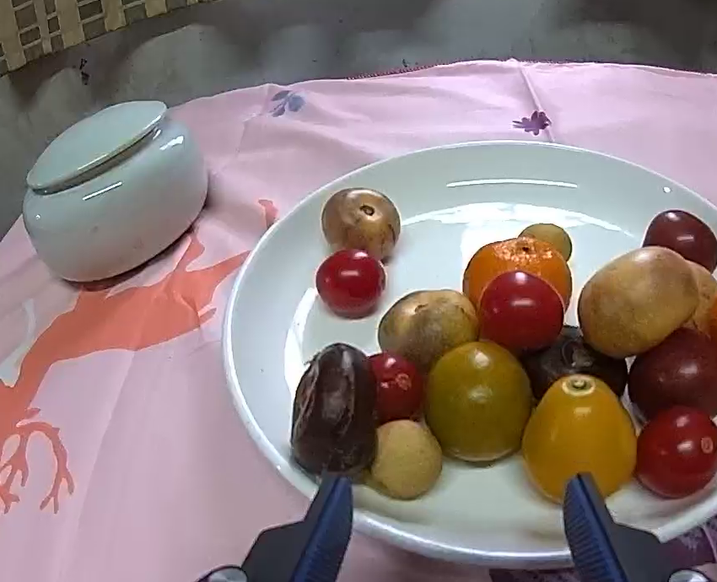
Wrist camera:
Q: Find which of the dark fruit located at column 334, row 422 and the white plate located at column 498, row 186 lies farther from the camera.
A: white plate
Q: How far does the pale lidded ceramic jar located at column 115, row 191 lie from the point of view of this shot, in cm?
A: 28.8
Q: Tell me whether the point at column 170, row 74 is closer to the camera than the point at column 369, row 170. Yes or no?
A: No.
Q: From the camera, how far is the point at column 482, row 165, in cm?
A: 30.2
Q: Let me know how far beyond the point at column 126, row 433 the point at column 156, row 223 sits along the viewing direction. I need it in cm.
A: 9.3
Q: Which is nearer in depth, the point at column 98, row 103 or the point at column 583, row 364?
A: point at column 583, row 364
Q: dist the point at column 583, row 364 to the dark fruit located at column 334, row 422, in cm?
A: 9.3
